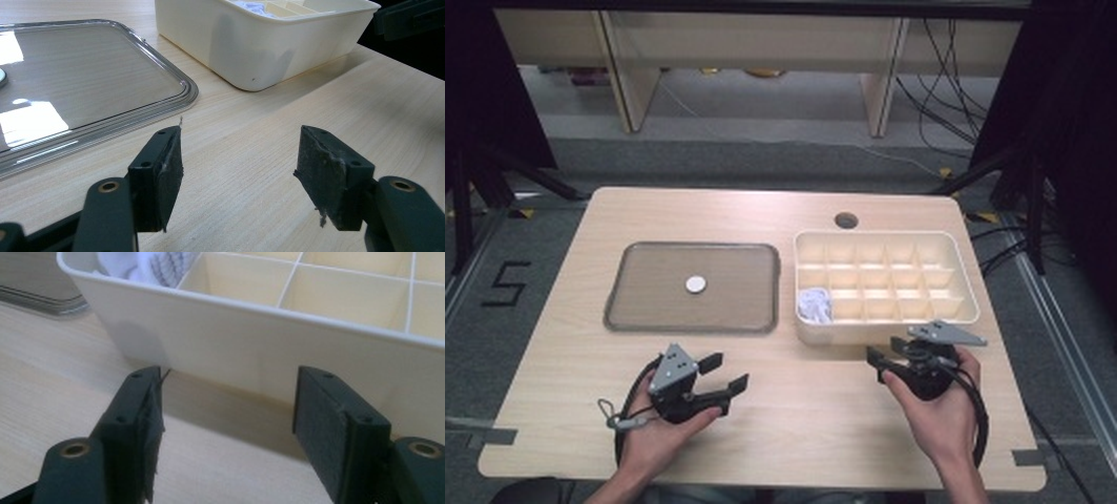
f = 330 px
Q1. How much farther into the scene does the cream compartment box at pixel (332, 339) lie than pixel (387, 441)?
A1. ~6.2 centimetres.

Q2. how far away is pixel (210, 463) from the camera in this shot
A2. ~17.7 centimetres.

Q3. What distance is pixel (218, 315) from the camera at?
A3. ~14.8 centimetres.

